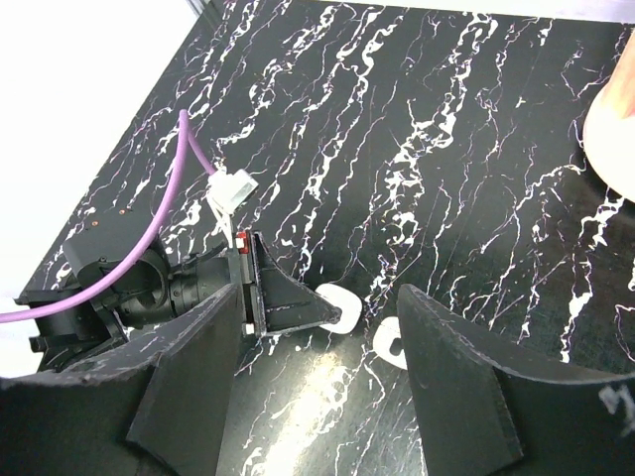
What depth would a depth sensor at the camera report for the surface at (542, 338)? A rough figure will do. Around 0.37 m.
Depth-wise, which is further back, the surface at (396, 323) or the surface at (211, 156)? The surface at (211, 156).
What's the z-distance of the surface at (138, 314) from the camera? A rough figure will do. Around 0.35 m.
Depth estimate for the surface at (21, 87), please. A rough figure will do. Around 0.57 m.
Which of the surface at (183, 303) and the surface at (449, 73) is at the front, depth-wise? The surface at (183, 303).
If I drew a straight line from the surface at (211, 156) to the surface at (183, 303), how long would it be? A rough figure will do. Around 0.30 m.
